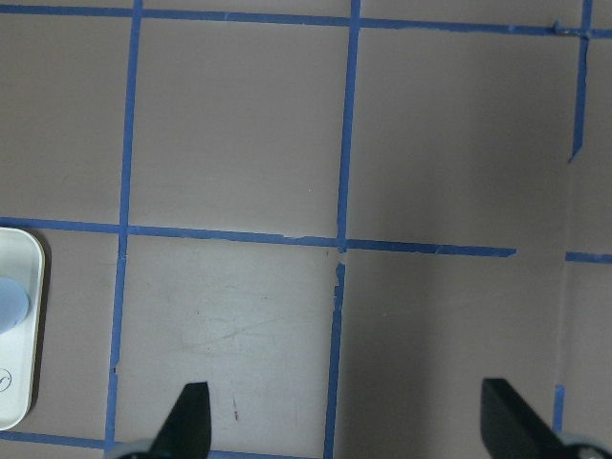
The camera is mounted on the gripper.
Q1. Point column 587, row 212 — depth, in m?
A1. The depth is 0.471 m.

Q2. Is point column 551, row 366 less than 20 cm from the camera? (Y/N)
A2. N

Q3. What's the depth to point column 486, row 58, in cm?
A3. About 47.5 cm from the camera.

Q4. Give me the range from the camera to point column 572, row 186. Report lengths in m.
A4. Approximately 0.472 m.

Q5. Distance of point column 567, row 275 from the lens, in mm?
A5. Roughly 472 mm.

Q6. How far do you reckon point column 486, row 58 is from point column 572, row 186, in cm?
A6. roughly 16.5 cm

